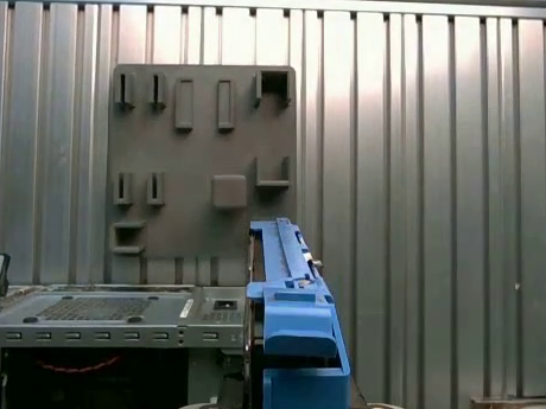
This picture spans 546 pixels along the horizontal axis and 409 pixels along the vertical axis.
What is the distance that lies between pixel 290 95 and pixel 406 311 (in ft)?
0.923

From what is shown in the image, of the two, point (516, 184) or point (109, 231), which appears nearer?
point (109, 231)

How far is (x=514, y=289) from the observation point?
0.561 m

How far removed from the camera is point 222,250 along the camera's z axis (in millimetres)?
529

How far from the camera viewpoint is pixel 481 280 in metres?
0.558

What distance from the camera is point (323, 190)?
0.544 meters

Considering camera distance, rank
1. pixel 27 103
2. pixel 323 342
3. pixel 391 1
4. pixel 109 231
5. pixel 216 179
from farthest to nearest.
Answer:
pixel 391 1 > pixel 27 103 > pixel 109 231 > pixel 216 179 > pixel 323 342

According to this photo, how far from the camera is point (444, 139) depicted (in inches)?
21.86

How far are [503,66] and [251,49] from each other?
1.003 ft

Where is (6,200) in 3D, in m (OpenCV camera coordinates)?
(-0.299, -0.004, 0.516)

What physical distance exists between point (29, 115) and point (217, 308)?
1.000ft

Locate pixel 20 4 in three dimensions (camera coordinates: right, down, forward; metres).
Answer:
(-0.290, -0.231, 0.517)

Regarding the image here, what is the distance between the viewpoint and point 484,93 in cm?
56.1

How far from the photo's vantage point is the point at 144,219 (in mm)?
520

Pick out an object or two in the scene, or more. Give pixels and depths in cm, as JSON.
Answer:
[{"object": "table", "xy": [451, 187], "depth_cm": 55.5}]

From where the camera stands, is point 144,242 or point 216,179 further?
point 144,242

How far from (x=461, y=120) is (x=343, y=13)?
0.188m

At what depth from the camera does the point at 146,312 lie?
40.0cm
